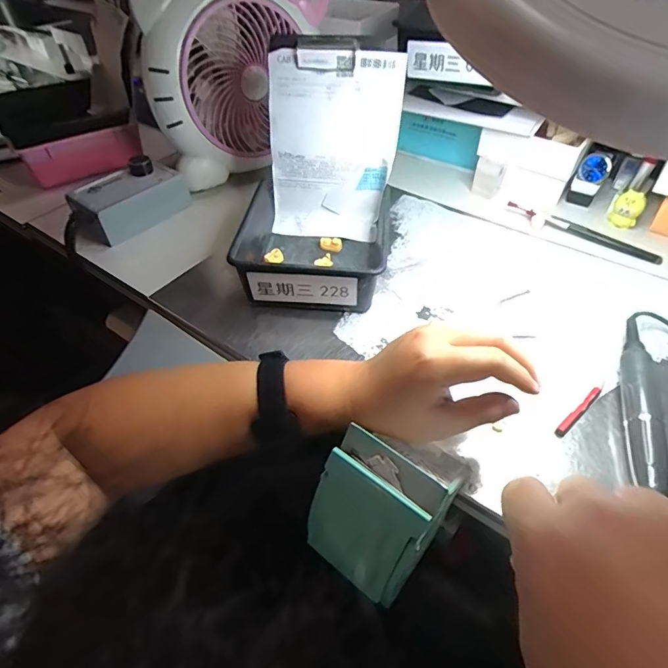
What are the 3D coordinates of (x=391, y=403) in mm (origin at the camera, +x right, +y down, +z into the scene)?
(41, 50, 317)

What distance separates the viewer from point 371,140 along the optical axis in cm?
51.9

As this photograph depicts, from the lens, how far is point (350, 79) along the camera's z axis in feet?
1.60

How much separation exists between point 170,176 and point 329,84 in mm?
244

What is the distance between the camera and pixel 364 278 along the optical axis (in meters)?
0.44

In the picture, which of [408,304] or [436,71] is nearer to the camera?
[408,304]

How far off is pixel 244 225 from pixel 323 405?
0.24m

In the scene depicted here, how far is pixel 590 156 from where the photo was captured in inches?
23.69

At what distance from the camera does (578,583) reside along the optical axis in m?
0.16

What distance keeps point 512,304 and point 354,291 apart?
180 millimetres

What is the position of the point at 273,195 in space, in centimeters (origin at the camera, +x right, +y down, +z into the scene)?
(-7.7, -17.6, 56.5)

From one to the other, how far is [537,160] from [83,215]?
590 mm

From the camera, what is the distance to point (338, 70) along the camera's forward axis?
1.597 feet

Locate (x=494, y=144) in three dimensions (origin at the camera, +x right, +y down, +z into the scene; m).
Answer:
(0.225, -0.267, 0.624)

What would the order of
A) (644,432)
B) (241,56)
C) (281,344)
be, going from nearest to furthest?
(644,432) → (281,344) → (241,56)

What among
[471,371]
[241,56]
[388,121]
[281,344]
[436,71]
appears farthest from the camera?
[241,56]

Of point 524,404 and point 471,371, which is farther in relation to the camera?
point 524,404

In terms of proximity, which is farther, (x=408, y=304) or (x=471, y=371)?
(x=408, y=304)

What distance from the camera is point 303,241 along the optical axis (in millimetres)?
566

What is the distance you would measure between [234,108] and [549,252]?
1.523 ft

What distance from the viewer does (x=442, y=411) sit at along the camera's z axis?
0.32 meters

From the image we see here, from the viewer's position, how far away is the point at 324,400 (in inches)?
13.38

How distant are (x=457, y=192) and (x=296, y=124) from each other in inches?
10.82
